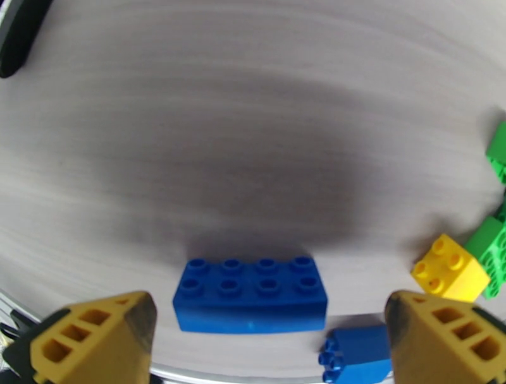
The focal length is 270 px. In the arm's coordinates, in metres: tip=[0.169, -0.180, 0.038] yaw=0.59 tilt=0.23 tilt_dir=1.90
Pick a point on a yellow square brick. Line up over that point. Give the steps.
Yellow square brick: at (448, 272)
Going straight down, the gripper lands at: (269, 302)
Error right in the image ~ 0.095 m
Error up in the image ~ -0.001 m
Image right, in the arm's axes = (cos(yaw), sin(yaw)) = (cos(0.59), sin(0.59)) = (0.831, 0.556)
Image up, in the arm's axes = (-sin(yaw), cos(yaw)) = (-0.556, 0.831)
Move = error right * image right + error up * image up = 0.095 * (0.831, 0.556) + (-0.001) * (-0.556, 0.831) = (0.080, 0.052) m
New position = tip + move = (0.169, -0.180) + (0.080, 0.052) = (0.249, -0.128) m
Distance to move = sqrt(0.080**2 + 0.052**2) = 0.095 m
Lined up to begin with (within 0.02 m)? 0.095 >= 0.02, so no
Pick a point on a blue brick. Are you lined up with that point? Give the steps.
Blue brick: at (231, 296)
Going straight down, the gripper lands at: (269, 302)
Error right in the image ~ -0.015 m
Error up in the image ~ 0.001 m
Image right, in the arm's axes = (cos(yaw), sin(yaw)) = (cos(0.59), sin(0.59)) = (0.831, 0.556)
Image up, in the arm's axes = (-sin(yaw), cos(yaw)) = (-0.556, 0.831)
Move = error right * image right + error up * image up = -0.015 * (0.831, 0.556) + 0.001 * (-0.556, 0.831) = (-0.013, -0.008) m
New position = tip + move = (0.169, -0.180) + (-0.013, -0.008) = (0.156, -0.188) m
Distance to move = sqrt((-0.013)**2 + (-0.008)**2) = 0.015 m
Lined up (within 0.02 m)? 0.015 < 0.02, so yes
